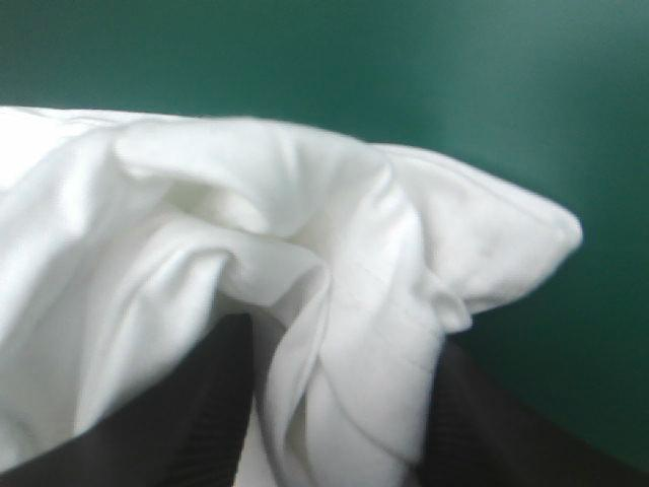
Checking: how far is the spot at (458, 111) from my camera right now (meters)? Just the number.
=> 0.106
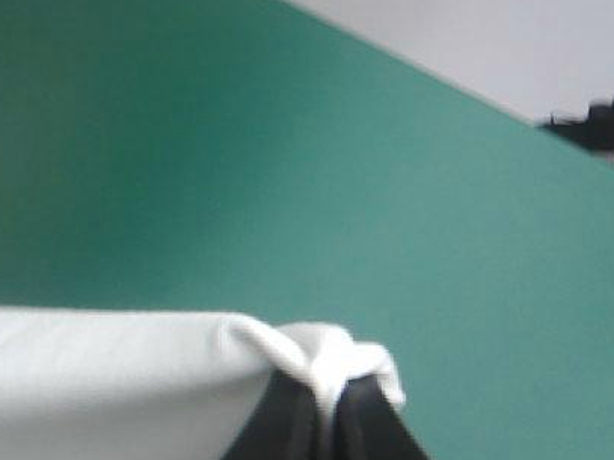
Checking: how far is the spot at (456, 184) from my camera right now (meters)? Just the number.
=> 0.656
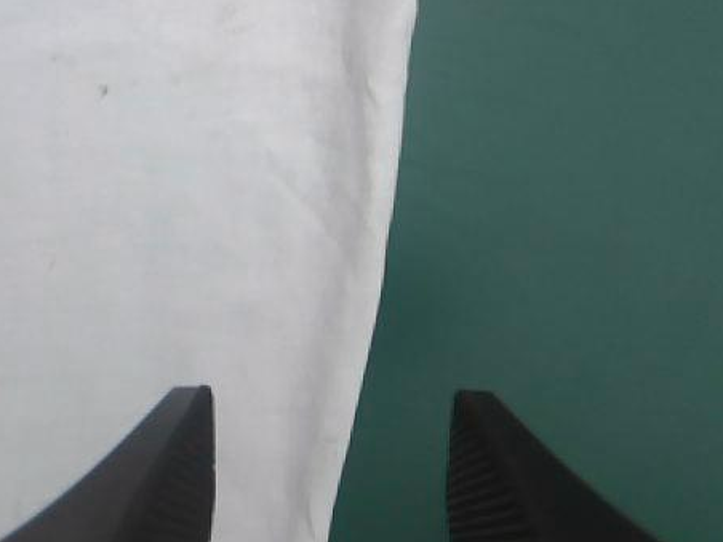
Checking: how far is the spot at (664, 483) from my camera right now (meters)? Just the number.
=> 0.247
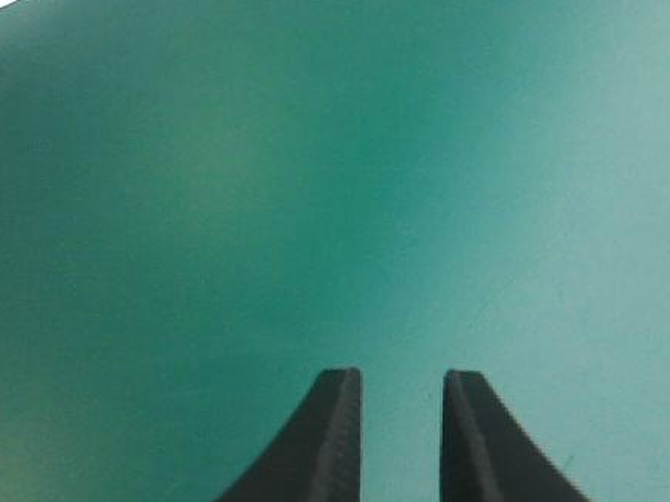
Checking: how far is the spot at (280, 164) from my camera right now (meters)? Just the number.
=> 0.417
